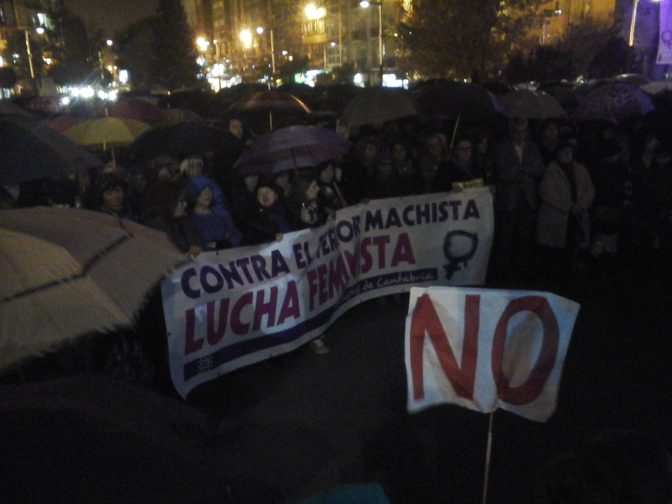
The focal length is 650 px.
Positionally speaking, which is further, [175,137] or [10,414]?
[175,137]

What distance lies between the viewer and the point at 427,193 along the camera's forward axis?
24.2 feet

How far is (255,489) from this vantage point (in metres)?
4.01

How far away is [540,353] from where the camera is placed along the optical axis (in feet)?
10.7

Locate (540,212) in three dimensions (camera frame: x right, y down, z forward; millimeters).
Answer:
(2381, -456, 7562)

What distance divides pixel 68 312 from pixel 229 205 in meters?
4.78

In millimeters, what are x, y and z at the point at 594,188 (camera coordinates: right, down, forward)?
(3070, -754, 7734)

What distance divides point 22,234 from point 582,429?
3707mm

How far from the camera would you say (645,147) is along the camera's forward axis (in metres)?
9.38

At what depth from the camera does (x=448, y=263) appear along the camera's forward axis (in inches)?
266

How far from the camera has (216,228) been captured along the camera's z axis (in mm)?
5773

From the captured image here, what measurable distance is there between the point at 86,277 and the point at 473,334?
1888mm

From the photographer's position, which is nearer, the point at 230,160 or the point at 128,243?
the point at 128,243

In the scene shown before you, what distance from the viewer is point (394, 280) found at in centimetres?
658

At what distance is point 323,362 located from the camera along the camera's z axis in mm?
5715

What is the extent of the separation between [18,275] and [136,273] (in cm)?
56

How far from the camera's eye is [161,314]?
4.60 m

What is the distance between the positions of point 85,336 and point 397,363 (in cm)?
329

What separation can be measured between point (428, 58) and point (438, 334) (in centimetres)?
2550

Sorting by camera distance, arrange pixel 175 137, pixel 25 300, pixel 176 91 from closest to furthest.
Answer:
pixel 25 300 → pixel 175 137 → pixel 176 91

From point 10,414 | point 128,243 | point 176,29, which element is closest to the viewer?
point 10,414

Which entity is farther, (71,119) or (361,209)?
(71,119)

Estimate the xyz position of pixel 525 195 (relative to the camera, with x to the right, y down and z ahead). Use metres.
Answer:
(2.19, -0.66, 7.52)
